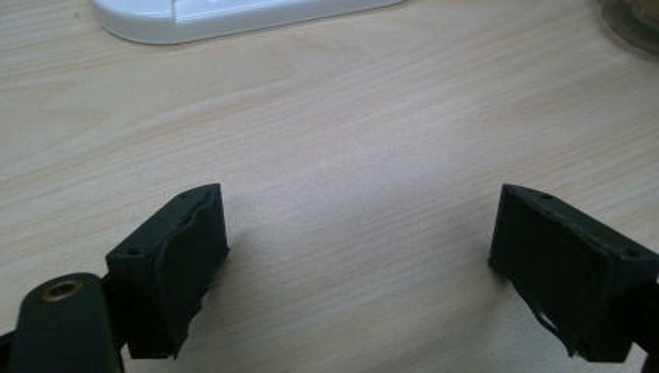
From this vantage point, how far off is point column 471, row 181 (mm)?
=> 116 mm
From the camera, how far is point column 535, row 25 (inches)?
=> 6.1 in
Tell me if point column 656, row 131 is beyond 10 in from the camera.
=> no
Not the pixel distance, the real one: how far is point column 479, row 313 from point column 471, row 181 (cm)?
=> 4.4 cm
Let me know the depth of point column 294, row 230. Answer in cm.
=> 10.8 cm
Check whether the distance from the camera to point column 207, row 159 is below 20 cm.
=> yes
